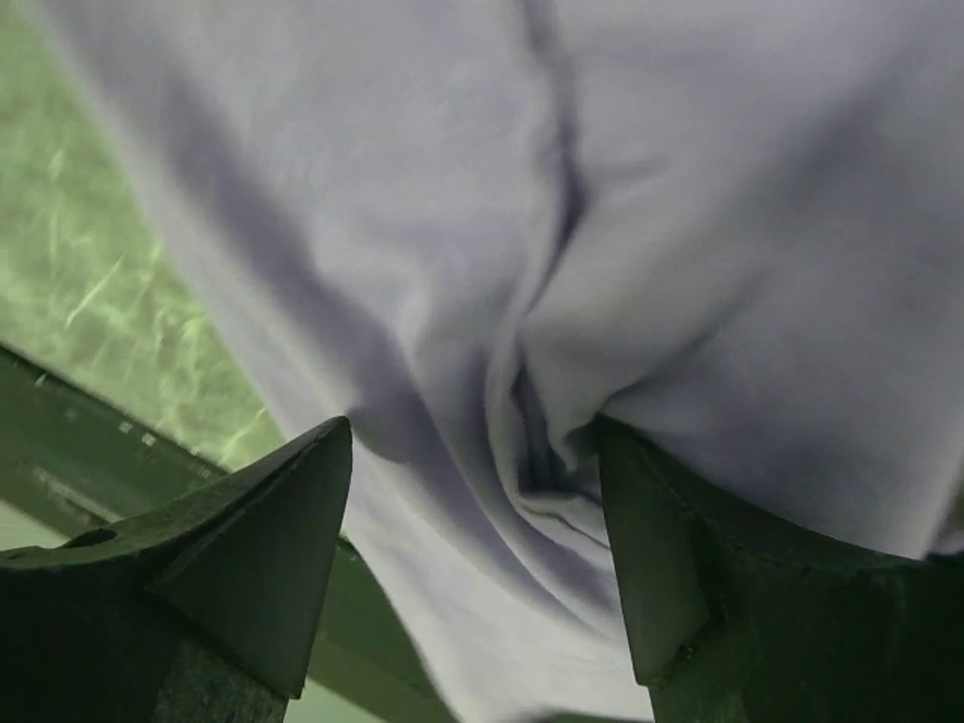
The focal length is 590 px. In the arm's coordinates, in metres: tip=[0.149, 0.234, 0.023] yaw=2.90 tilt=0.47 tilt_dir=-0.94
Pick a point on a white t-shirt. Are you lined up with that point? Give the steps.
White t-shirt: pixel (470, 226)
Spot straight below the gripper: (481, 418)
Offset right in the picture ≈ -0.006 m
Offset up in the picture ≈ 0.048 m
Picture right, in the arm's axes = (cos(yaw), sin(yaw)) = (cos(2.90), sin(2.90)) = (-0.971, 0.239)
Picture up, in the arm's axes = (-sin(yaw), cos(yaw)) = (-0.239, -0.971)
Move = offset right · picture right + offset up · picture up = -0.006 · (-0.971, 0.239) + 0.048 · (-0.239, -0.971) = (-0.006, -0.048) m
Target = tip + move = (0.149, 0.234) + (-0.006, -0.048) = (0.143, 0.186) m
Distance to move = √((-0.006)² + (-0.048)²) = 0.048 m
Lined up (within 0.02 m)? 0.048 ≥ 0.02, so no
